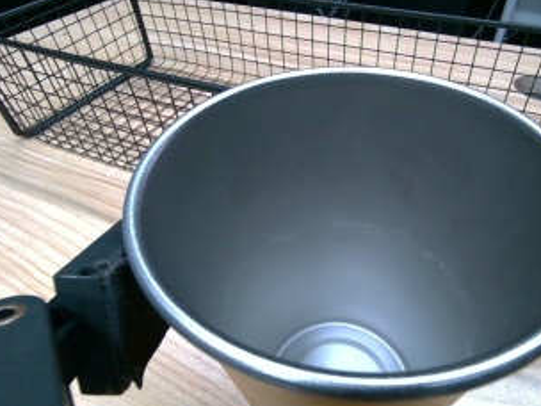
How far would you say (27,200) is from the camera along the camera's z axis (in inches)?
10.04

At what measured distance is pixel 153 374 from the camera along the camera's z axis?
0.164 meters

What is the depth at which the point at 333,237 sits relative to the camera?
0.118 meters

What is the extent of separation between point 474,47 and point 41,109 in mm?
402

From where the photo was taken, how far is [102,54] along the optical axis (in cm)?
41.6

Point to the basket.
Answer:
(50, 75)

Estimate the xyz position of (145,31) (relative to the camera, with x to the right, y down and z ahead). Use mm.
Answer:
(-115, -160, 372)

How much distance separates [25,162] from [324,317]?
9.81 inches

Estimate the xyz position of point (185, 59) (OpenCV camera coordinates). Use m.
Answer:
(-0.082, -0.141, 0.391)

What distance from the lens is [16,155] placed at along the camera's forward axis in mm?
293

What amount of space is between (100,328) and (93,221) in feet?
0.606

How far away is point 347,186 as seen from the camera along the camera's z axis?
0.107 m

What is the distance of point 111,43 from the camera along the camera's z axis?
43.5 cm

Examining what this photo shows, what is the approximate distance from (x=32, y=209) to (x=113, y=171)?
0.165ft

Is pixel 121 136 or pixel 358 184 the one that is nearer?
pixel 358 184

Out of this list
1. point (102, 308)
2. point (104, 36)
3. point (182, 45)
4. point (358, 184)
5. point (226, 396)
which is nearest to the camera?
point (102, 308)

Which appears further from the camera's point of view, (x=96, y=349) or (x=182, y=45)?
(x=182, y=45)

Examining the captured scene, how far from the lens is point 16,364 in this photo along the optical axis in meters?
0.053
